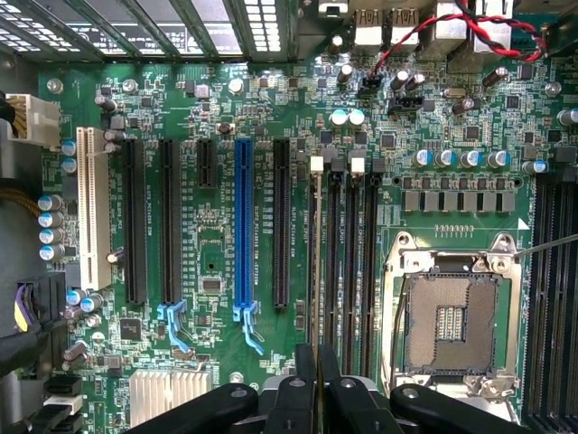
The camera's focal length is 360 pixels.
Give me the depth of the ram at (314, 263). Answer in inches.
7.8 inches.
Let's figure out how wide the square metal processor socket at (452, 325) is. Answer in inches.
1.9 inches.
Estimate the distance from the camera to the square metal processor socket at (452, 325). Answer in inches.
7.9 inches.
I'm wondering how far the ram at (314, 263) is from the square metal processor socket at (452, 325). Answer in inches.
3.4 inches.
